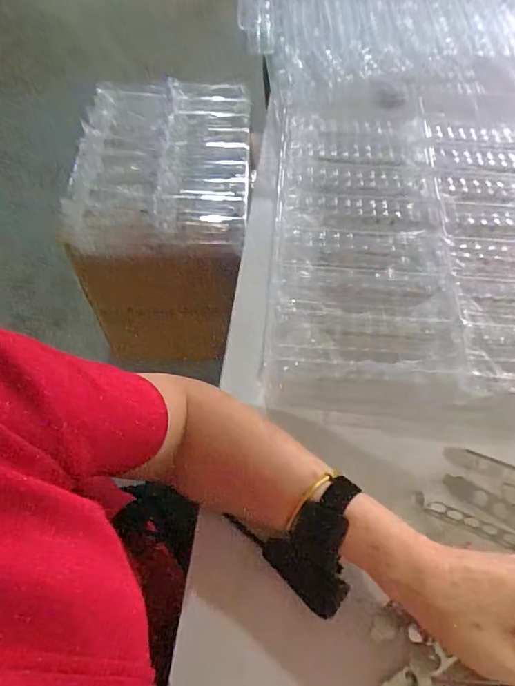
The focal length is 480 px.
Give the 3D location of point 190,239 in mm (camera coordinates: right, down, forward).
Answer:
(-128, -198, 912)

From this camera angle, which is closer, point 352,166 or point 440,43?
point 352,166

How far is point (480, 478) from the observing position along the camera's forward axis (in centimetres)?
46.0

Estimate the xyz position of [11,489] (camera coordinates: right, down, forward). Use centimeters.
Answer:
(-13.1, 7.8, 25.4)

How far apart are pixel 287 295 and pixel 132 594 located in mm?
293

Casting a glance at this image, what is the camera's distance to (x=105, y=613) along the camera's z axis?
283 mm

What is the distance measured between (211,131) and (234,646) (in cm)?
92.6

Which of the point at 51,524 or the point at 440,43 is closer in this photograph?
the point at 51,524

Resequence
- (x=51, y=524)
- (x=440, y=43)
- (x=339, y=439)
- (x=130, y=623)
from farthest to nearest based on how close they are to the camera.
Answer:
(x=440, y=43) > (x=339, y=439) > (x=130, y=623) > (x=51, y=524)

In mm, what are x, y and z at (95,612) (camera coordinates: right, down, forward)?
(-94, 157, 278)

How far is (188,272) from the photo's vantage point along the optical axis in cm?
98.5

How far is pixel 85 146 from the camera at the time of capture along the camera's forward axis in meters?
0.953

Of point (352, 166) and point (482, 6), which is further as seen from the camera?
point (482, 6)

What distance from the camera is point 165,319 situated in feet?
3.599

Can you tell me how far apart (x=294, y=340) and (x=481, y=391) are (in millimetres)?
175

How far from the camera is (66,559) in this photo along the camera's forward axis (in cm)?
27.2

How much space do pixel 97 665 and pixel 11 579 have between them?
0.240 ft

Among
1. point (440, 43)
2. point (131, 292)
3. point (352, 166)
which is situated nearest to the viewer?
point (352, 166)

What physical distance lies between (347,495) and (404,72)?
70.0 cm

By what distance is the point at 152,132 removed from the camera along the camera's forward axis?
985 mm

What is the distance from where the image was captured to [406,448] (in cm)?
48.0

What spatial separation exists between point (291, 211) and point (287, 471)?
307 millimetres

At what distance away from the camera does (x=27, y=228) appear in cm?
97.0
